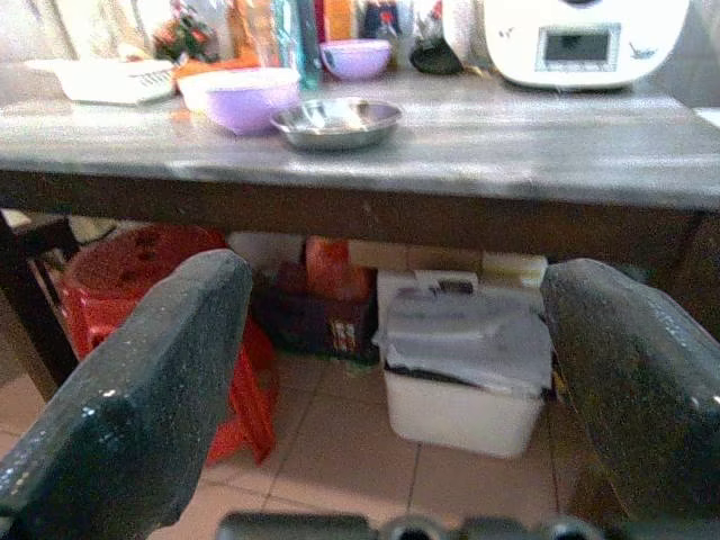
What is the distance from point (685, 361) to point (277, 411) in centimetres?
113.9

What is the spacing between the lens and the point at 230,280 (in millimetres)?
89

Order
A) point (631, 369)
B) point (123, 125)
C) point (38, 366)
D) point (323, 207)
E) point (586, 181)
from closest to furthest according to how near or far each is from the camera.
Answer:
1. point (631, 369)
2. point (586, 181)
3. point (323, 207)
4. point (123, 125)
5. point (38, 366)

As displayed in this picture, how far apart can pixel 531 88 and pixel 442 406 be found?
0.63m

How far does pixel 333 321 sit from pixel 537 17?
2.659ft

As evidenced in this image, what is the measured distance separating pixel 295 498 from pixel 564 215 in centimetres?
78.9

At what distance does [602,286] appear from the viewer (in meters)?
0.08

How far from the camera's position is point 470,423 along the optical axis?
0.95 metres

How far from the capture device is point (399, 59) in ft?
3.29

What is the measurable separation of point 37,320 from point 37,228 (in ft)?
0.71

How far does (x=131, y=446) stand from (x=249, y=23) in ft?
2.65

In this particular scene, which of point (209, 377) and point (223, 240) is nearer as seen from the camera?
point (209, 377)

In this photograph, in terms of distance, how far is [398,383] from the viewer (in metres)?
0.93

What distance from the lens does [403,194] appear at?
44.9 cm

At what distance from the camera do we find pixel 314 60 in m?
0.84

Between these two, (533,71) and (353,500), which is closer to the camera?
(533,71)

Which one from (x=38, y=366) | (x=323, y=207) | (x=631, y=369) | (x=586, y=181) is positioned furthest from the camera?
(x=38, y=366)

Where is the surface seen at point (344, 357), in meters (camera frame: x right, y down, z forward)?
(-0.041, 0.257, 1.268)

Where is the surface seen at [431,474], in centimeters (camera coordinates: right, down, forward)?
(15.1, 43.9, 95.5)

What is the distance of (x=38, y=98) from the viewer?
894mm

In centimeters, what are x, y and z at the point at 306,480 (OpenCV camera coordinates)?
(-11.1, 45.4, 95.6)

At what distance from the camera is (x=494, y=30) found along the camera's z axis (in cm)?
74.3

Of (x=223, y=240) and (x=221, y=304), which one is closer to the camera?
(x=221, y=304)
